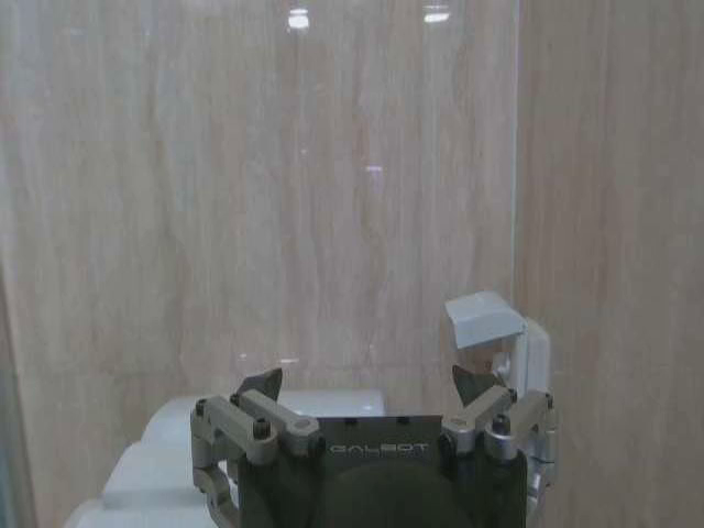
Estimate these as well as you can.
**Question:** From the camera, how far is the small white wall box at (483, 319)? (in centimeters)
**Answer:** 57.8 cm.

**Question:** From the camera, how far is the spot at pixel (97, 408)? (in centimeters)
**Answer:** 76.3 cm.

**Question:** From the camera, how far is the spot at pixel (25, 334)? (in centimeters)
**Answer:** 75.2 cm.

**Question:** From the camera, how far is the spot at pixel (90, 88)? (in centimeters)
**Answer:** 70.4 cm.

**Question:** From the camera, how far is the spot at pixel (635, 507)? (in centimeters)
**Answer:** 39.7 cm.

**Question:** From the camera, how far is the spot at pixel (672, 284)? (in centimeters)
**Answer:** 34.4 cm.

